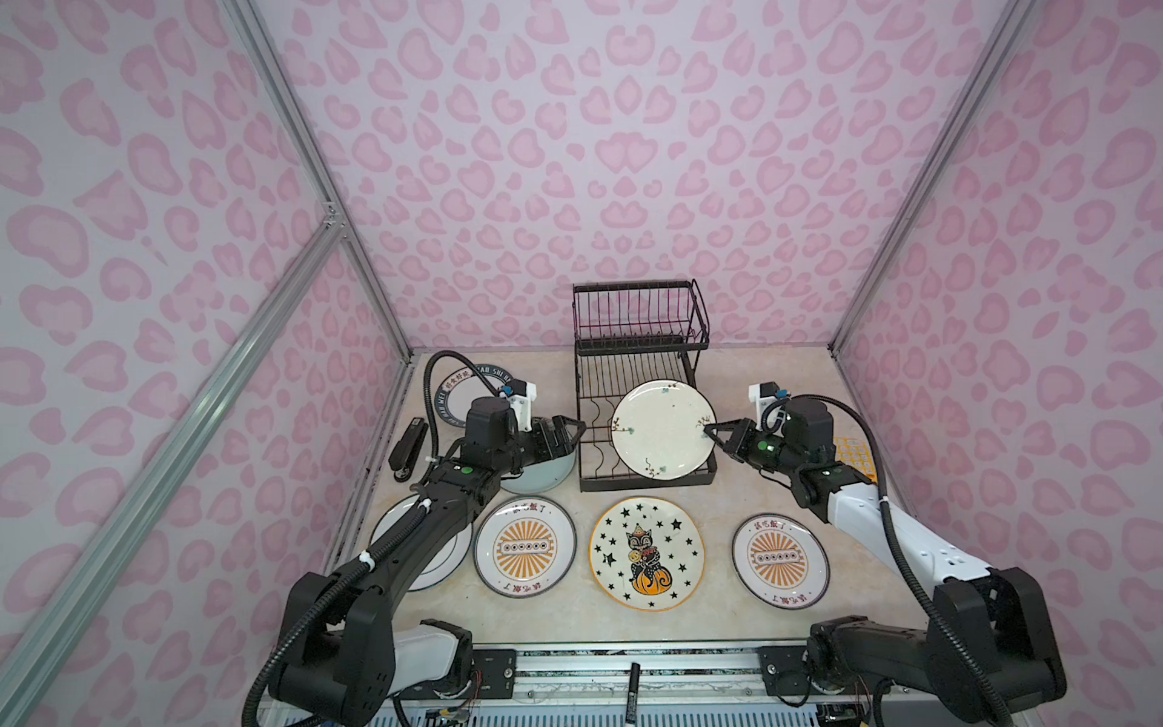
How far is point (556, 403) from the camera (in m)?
1.119
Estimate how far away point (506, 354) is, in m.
1.226
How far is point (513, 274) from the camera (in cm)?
108.8
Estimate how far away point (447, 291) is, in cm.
112.2
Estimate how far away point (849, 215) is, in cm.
98.2
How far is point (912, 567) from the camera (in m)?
0.482
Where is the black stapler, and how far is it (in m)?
(403, 459), 0.969 m
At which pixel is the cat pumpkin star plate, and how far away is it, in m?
(647, 554), 0.873 m
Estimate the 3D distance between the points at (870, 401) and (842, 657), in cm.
70.9
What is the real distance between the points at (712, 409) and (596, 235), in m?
0.473
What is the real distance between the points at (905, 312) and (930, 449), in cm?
30.1
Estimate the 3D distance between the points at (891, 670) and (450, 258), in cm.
107.5
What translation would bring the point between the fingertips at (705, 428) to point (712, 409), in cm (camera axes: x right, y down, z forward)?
1.4, -3.6, 0.8
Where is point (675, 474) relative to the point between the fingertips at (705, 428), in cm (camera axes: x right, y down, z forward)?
-6.1, 7.9, -2.7
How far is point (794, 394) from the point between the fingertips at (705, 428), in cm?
16.5
